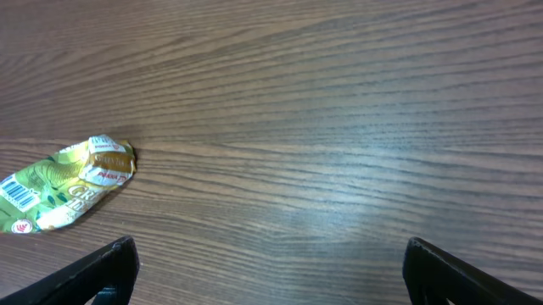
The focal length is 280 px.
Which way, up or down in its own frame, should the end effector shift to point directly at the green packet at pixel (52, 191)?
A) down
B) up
A) down

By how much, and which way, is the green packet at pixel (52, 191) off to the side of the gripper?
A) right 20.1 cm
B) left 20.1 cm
B) left 20.1 cm

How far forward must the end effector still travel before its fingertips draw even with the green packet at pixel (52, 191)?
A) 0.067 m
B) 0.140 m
B) 0.140 m

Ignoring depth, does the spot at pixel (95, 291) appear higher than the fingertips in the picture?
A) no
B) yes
A) no

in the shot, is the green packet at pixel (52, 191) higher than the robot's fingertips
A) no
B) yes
B) yes

